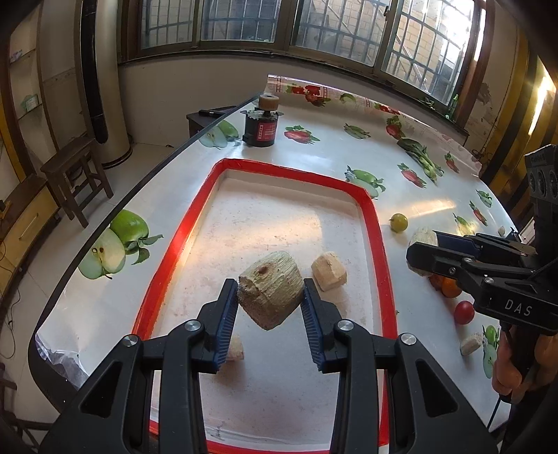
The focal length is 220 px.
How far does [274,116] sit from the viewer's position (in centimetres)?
34.1

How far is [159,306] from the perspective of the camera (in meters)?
0.153

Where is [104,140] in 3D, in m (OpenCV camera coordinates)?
(-1.345, -0.728, 1.276)

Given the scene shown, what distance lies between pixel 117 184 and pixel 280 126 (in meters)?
1.492

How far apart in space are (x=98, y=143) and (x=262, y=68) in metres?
1.423

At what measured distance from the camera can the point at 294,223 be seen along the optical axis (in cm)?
25.0

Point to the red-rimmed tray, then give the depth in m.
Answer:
(164, 269), 0.163 m

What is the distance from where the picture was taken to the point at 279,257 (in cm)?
11.2

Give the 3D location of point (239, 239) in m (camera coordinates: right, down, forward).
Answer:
(-0.030, 0.011, 0.225)

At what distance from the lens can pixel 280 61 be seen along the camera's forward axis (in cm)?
103.3

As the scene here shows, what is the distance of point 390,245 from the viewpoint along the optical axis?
9.94 inches

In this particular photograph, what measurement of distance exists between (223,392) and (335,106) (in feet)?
2.235

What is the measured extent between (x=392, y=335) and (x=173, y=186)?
292 mm

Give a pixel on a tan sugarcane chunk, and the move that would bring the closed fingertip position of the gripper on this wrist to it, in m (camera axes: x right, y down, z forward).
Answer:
(270, 295), offset (0.002, -0.003, -0.032)

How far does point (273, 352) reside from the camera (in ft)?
0.507

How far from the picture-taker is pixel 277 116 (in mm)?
342

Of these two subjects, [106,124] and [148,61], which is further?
[106,124]

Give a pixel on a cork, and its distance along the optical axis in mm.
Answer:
(268, 103), 311 mm

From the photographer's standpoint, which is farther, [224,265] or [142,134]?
[142,134]

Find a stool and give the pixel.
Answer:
[71, 155]

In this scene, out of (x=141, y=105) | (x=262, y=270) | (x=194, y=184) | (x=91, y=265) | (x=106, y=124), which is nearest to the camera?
(x=262, y=270)
